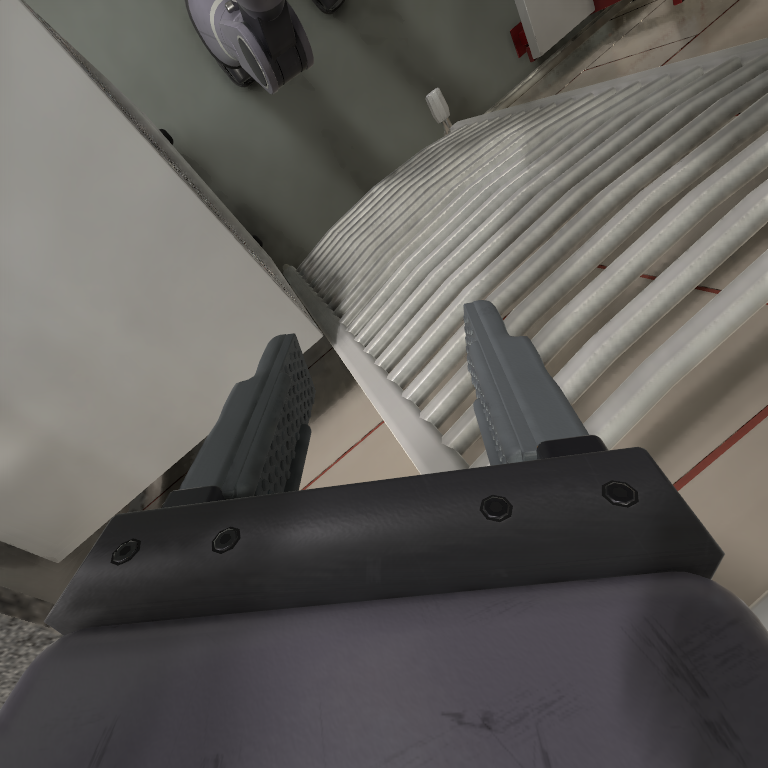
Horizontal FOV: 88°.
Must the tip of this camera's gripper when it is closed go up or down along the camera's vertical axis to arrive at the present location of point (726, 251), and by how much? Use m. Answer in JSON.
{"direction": "up", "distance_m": 0.078}

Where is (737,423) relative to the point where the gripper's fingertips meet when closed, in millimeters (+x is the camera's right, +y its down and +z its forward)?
(276, 44, 157)

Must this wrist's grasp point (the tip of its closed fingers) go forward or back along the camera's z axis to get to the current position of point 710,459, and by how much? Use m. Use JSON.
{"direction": "forward", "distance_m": 0.153}

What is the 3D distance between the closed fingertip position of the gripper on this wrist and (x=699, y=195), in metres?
0.32

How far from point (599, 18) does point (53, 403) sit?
1.66 metres

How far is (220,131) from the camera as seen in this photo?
43.32 inches

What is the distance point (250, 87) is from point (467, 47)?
0.68 m

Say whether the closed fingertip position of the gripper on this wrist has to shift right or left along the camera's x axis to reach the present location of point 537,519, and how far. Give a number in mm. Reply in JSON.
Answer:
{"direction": "right", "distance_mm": 22}

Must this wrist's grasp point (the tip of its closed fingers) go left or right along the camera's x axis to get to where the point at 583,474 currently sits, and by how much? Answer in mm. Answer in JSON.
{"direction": "right", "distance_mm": 31}

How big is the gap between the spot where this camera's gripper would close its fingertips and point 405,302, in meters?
0.37

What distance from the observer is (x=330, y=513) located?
6.5cm

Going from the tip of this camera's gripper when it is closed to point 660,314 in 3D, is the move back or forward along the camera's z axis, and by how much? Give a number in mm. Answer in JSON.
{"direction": "forward", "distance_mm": 123}

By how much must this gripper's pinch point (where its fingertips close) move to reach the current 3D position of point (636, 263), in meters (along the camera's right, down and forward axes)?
(0.198, -0.081, 0.158)

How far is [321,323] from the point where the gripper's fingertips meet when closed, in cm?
52.8

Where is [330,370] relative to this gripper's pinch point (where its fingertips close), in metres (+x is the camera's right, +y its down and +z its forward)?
(-0.102, -0.013, 0.606)

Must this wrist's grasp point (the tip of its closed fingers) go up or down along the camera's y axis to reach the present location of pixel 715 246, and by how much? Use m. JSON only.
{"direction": "up", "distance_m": 0.082}

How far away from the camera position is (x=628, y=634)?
4.3cm

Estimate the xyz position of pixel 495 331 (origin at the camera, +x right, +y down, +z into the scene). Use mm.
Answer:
(34, -16, 121)

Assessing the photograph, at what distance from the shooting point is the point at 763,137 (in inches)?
12.36

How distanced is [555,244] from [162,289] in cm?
43.4
